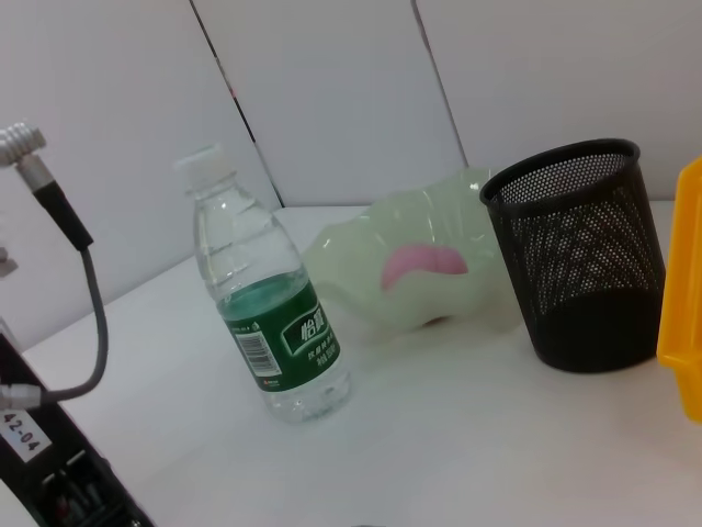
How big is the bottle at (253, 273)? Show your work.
True size ~ 17.7 cm
Opposite edges: (194, 153), (324, 414)
Apparent size = sqrt((324 - 194)**2 + (414 - 153)**2) = 292 px
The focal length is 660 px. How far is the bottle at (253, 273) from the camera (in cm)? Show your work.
Distance = focal length * true size / apparent size = 660 * 17.7 / 292 = 40.0 cm
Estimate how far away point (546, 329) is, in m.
0.364
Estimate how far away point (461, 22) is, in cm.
58.8
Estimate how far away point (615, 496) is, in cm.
27.9
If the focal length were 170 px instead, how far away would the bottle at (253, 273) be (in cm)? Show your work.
Distance = focal length * true size / apparent size = 170 * 17.7 / 292 = 10.3 cm
